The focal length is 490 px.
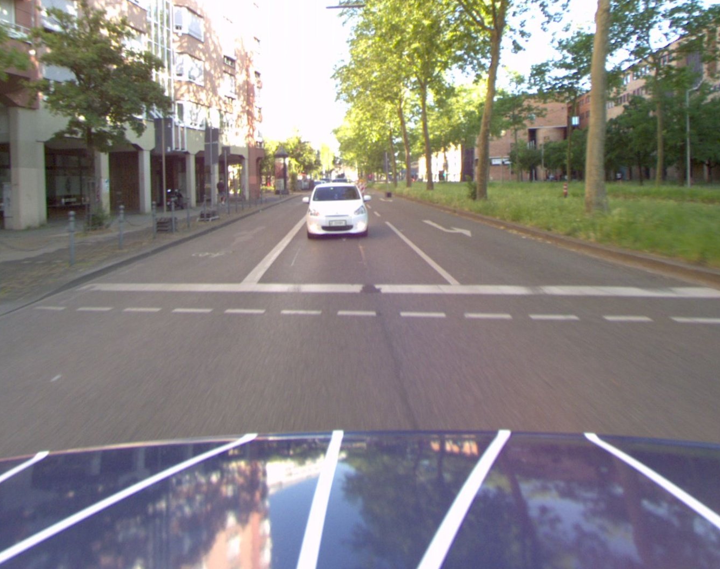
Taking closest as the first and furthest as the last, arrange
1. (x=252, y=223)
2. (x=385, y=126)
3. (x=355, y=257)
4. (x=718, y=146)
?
(x=355, y=257), (x=252, y=223), (x=718, y=146), (x=385, y=126)

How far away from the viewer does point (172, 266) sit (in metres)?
10.4

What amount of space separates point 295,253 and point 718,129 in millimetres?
46908

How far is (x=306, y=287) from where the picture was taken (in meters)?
7.86

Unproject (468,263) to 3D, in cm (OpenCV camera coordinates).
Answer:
(202, -44, 946)

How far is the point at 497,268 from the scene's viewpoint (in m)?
8.82

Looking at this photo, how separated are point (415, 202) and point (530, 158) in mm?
53721

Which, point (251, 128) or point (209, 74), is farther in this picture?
point (251, 128)

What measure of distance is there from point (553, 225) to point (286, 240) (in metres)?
7.09

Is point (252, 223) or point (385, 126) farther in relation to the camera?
point (385, 126)

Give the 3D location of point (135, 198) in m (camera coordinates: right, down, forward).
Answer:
(-12.36, -4.66, 26.09)

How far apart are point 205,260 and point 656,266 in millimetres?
8561

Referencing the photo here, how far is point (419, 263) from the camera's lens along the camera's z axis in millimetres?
9456

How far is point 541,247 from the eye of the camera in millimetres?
11212

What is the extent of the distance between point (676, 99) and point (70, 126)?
49.3m

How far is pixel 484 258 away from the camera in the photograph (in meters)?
9.87

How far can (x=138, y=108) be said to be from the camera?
1385 cm

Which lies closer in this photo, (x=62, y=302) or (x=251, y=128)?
(x=62, y=302)

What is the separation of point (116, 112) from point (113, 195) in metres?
11.7

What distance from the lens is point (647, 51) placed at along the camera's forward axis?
27028mm

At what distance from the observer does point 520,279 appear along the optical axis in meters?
7.91

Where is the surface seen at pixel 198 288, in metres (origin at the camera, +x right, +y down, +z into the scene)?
(-2.67, 0.04, 8.18)

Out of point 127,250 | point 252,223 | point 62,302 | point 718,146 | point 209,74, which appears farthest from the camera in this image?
point 718,146
